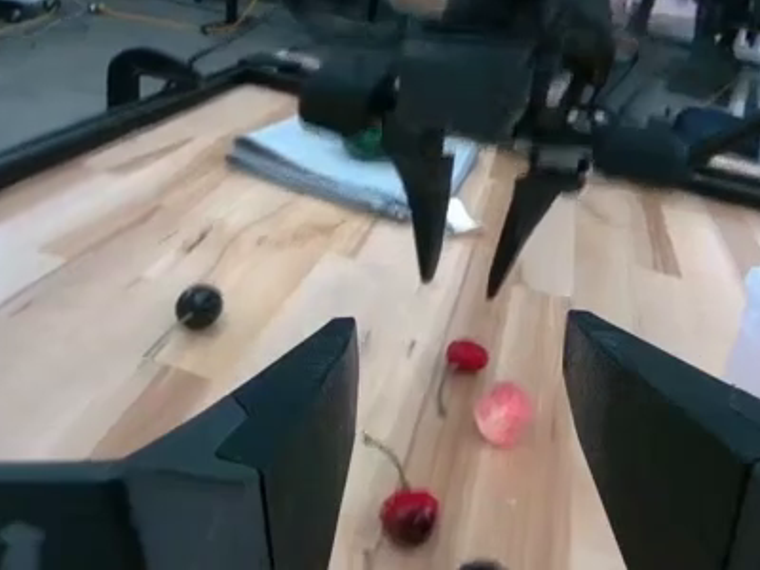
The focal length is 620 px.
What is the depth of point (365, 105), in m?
0.303
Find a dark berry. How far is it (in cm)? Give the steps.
Pixel: (198, 304)
Endpoints: (175, 306), (223, 306)
Size in the image = 223 - 175 = 48 px
Actual size ≈ 2.5 cm
Distance from the camera = focal length * actual size / size in the image = 620 * 2.5 / 48 = 32.3 cm
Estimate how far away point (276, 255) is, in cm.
41.7
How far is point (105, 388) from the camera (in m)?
0.287
